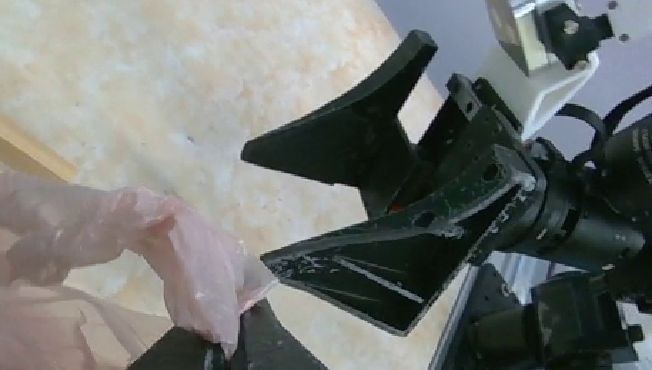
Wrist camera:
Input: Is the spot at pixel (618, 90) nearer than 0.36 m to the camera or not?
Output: nope
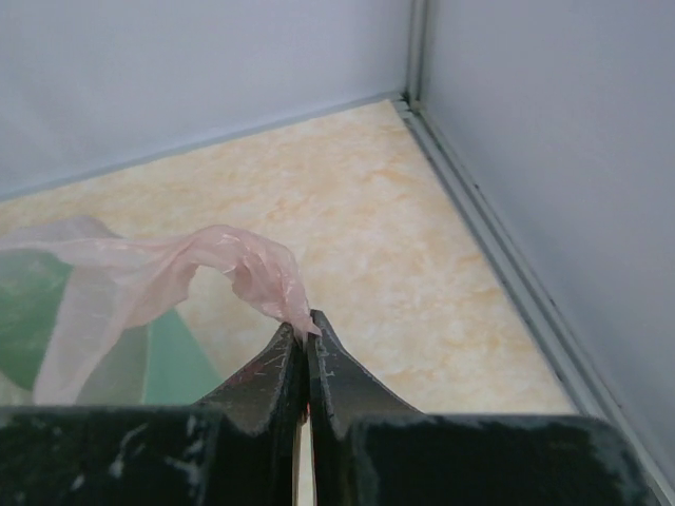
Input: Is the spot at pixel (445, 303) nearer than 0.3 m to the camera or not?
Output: nope
